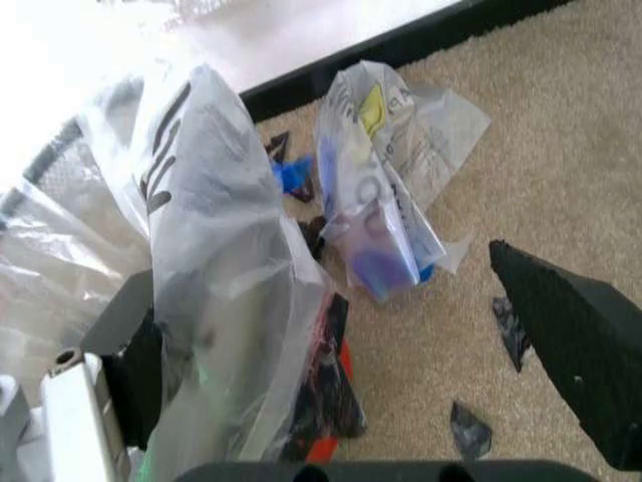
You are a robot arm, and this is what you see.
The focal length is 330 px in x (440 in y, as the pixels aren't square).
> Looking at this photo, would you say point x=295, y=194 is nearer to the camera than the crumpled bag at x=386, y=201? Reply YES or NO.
NO
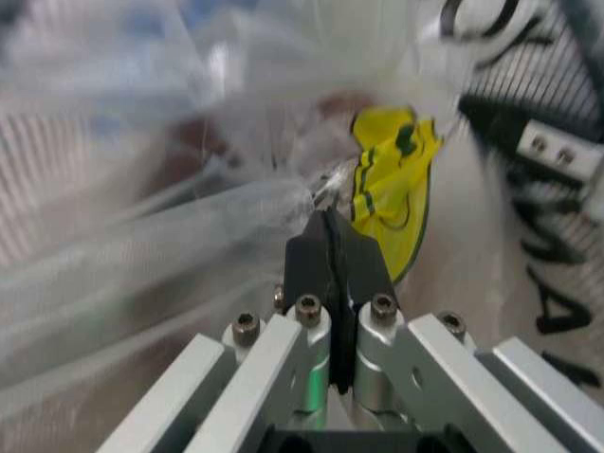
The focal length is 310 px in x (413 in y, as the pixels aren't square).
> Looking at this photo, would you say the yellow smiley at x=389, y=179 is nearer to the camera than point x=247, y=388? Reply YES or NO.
NO
